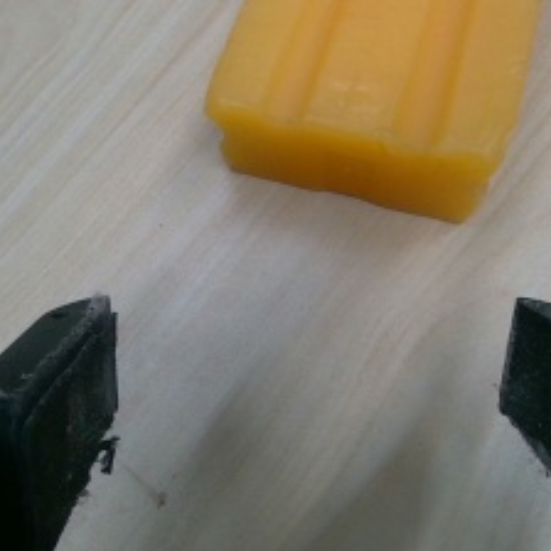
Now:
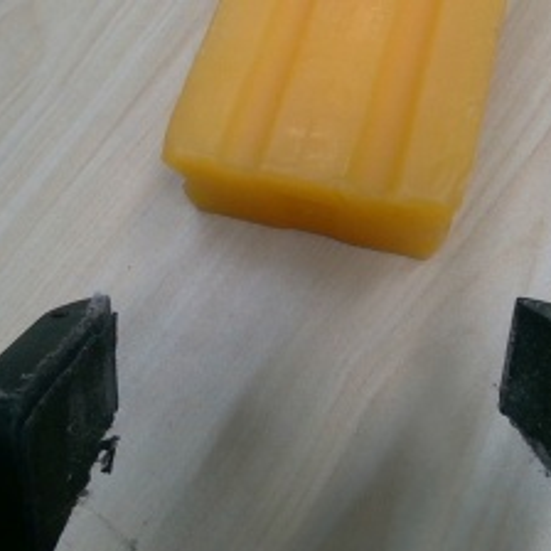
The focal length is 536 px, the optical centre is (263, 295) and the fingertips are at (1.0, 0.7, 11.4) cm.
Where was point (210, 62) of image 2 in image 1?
[253, 18]
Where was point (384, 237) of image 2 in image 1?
[422, 197]
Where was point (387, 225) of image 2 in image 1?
[427, 182]
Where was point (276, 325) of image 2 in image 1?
[309, 285]
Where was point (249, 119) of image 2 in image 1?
[293, 73]
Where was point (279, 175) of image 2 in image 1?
[322, 127]
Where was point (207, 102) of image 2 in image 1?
[251, 55]
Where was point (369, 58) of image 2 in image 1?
[413, 16]
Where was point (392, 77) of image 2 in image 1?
[436, 35]
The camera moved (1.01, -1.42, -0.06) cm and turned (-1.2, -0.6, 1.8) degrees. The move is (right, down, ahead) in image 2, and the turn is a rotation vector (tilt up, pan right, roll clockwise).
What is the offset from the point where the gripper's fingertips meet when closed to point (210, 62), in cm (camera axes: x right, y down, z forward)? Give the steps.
Match in image 1: (253, 18)
Lens distortion: small
With the camera's turn undone = (253, 18) rotated by (1.2, 0.6, -1.8) degrees = (250, 4)
Parallax in y = 4 - 62 = -58 px
Pixels from centre = 4 - 295 = -291 px
Depth = (focal length · move down - pixels from centre · move ahead) / parallax = (536 · (-1.42) - (-291) · (-0.06)) / (-58) = (-761.12 - 17.46) / (-58) = -778.58 / (-58) = 13.4 cm
Right of the camera = (x - centre x) · depth / focal length = (210 - 263) · 13.4 / 536 = -1.3 cm
Down from the camera = (y - centre y) · depth / focal length = (62 - 295) · 13.4 / 536 = -5.8 cm
Offset = (right, down, depth) - fingertips = (-1.3, -5.8, 13.4) - (1.0, 0.7, 11.4) = (-2.3, -6.5, 2.0) cm
Is that point where the fingertips would close? no
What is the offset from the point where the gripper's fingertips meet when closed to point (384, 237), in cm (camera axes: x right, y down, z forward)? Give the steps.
Match in image 1: (422, 197)
Lens distortion: small
With the camera's turn undone = (422, 197) rotated by (1.2, 0.6, -1.8) degrees = (425, 180)
Parallax in y = 180 - 237 = -57 px
Pixels from centre = 180 - 295 = -115 px
Depth = (focal length · move down - pixels from centre · move ahead) / parallax = (536 · (-1.42) - (-115) · (-0.06)) / (-57) = (-761.12 - 6.9) / (-57) = -768.02 / (-57) = 13.5 cm
Right of the camera = (x - centre x) · depth / focal length = (384 - 263) · 13.5 / 536 = 3.0 cm
Down from the camera = (y - centre y) · depth / focal length = (237 - 295) · 13.5 / 536 = -1.5 cm
Offset = (right, down, depth) - fingertips = (3.0, -1.5, 13.5) - (1.0, 0.7, 11.4) = (2.0, -2.2, 2.1) cm
Is that point where the fingertips would close? no
